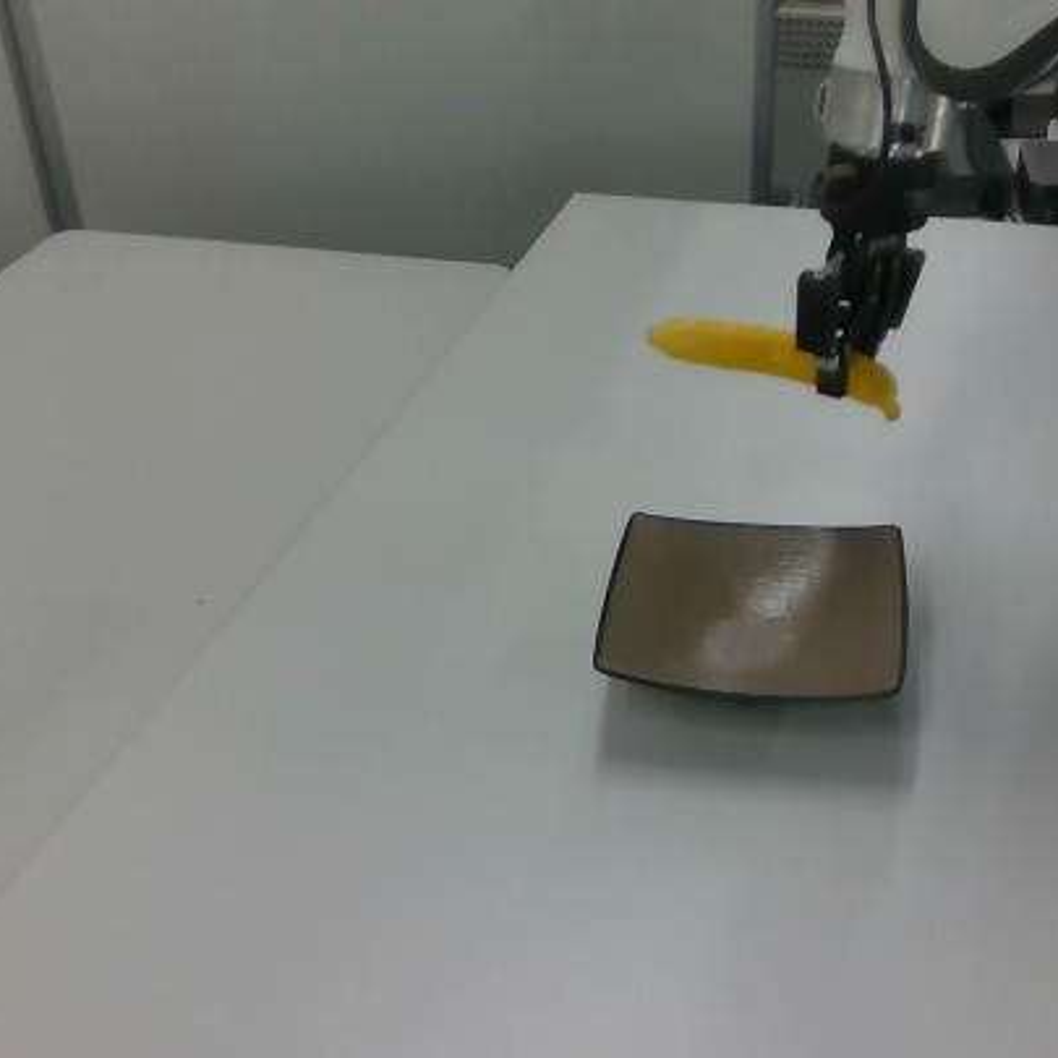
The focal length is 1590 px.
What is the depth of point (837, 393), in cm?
116.4
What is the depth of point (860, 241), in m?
1.11
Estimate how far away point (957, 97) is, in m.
0.96
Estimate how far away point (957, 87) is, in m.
0.95
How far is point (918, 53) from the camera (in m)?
0.95
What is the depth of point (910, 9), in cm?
94.3
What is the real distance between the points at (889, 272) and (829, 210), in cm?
6.9
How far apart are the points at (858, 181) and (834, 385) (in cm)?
14.8
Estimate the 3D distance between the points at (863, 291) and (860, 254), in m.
0.03
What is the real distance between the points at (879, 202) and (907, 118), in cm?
5.8
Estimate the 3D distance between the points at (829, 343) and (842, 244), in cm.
6.8
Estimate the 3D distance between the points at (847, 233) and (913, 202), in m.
0.05
